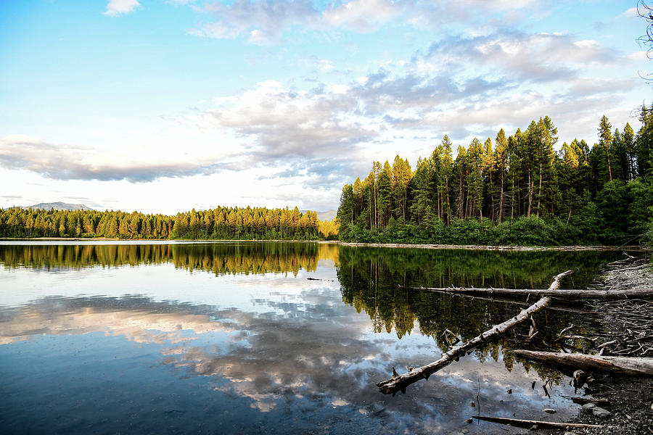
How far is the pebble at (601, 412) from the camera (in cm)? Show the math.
Endpoints: (591, 408), (610, 415)
Real size ≈ 37.1 cm
Size in the image = √((610 - 591)² + (415 - 408)²) = 20 px
Focal length ≈ 330 px
Distance = focal length · real size / size in the image = 330 · 37.1 / 20 = 612.1 cm
